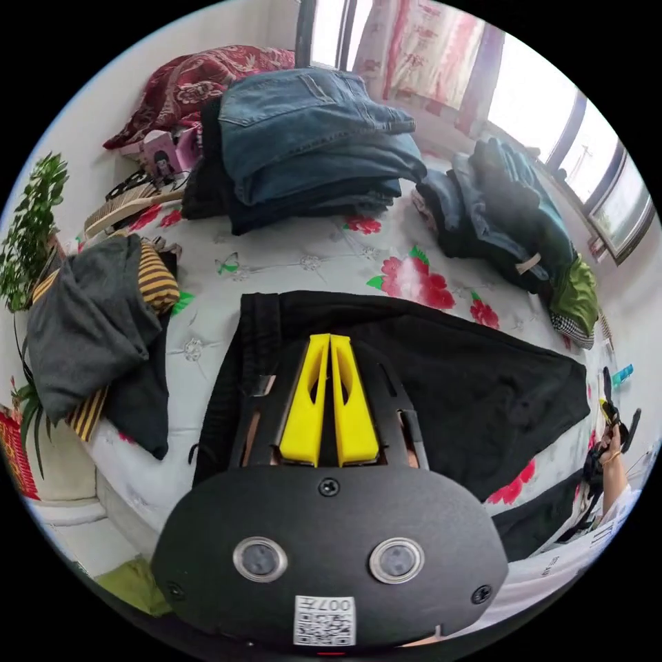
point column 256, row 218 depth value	316 millimeters
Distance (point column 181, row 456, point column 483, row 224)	694 millimeters
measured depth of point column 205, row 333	283 millimeters
